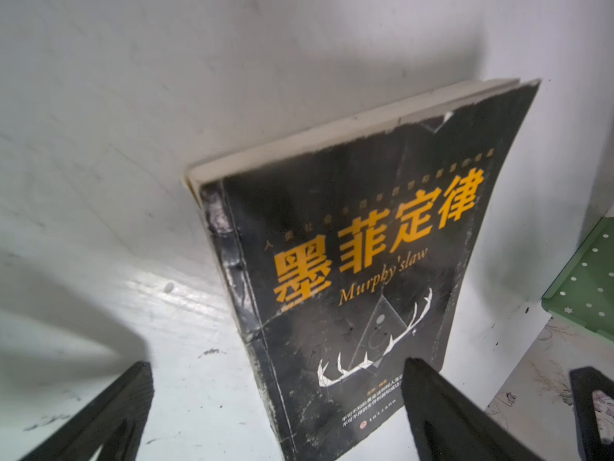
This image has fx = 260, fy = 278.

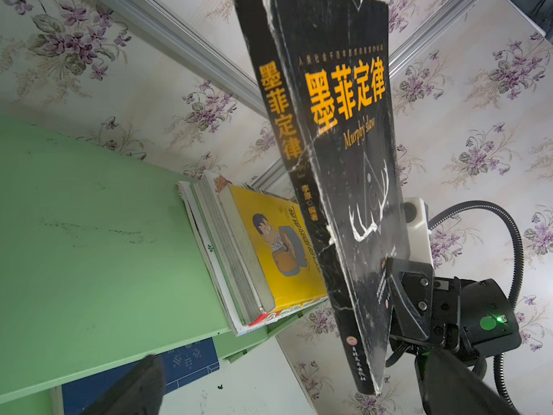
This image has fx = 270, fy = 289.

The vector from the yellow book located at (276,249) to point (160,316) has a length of 141 millimetres.
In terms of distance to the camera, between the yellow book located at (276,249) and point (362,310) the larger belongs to the yellow book located at (276,249).
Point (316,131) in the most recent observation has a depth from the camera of 129 millimetres.
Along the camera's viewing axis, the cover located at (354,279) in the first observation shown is 119 millimetres out.
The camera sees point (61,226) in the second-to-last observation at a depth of 65 millimetres.
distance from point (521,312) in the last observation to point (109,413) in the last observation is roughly 809 millimetres
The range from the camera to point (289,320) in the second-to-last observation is 106 millimetres.
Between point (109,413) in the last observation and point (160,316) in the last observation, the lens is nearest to point (109,413) in the last observation.
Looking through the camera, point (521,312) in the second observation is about 576 millimetres away.
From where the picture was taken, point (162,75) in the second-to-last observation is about 66 millimetres away.
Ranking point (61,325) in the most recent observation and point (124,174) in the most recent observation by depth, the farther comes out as point (124,174) in the most recent observation.
